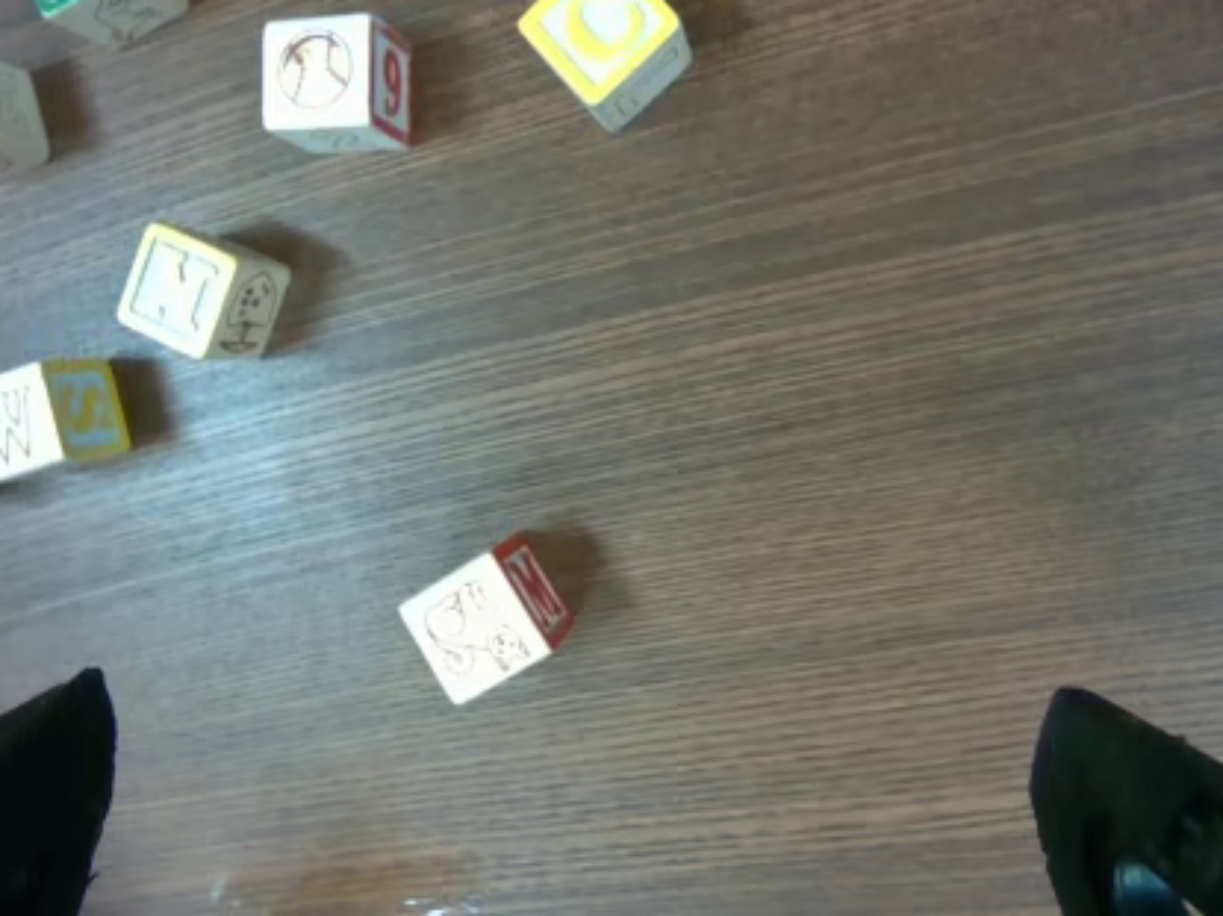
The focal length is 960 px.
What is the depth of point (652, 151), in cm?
26.1
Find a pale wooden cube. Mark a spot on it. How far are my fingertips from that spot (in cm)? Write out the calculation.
Where the fingertips would meet: pixel (572, 735), depth ≈ 9.5 cm
Pale wooden cube: pixel (337, 60), depth ≈ 24.7 cm
Forward = object depth - fingertip depth = 24.7 - 9.5 = 15.2 cm
Right of the fingertips ≈ -6.1 cm
Down from the fingertips ≈ -11.9 cm
Distance = sqrt(forward^2 + right^2 + down^2) = sqrt(15.2^2 + (-6.1)^2 + (-11.9)^2) = 20.2 cm
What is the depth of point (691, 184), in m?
0.259
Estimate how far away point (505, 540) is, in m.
0.272
